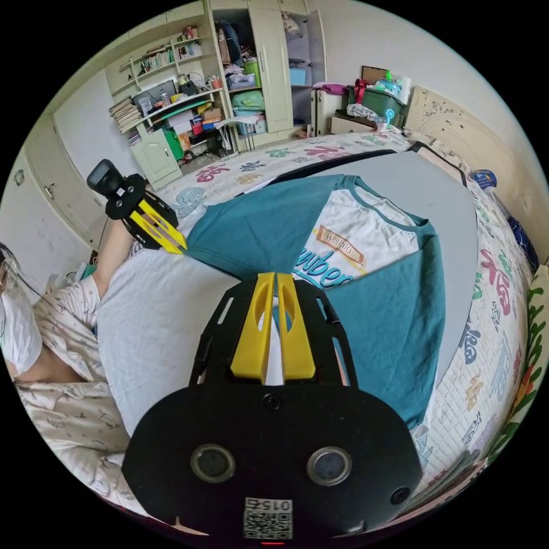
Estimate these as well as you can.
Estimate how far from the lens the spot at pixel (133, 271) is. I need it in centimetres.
Approx. 32.1 cm.
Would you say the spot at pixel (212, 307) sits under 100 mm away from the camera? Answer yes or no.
No.
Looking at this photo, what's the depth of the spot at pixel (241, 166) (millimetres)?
Approx. 566 mm.
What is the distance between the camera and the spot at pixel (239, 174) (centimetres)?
Approx. 51.7 cm.
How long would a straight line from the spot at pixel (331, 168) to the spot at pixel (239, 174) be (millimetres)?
Approx. 328 mm.
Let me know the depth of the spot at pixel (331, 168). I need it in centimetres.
Approx. 44.7 cm.
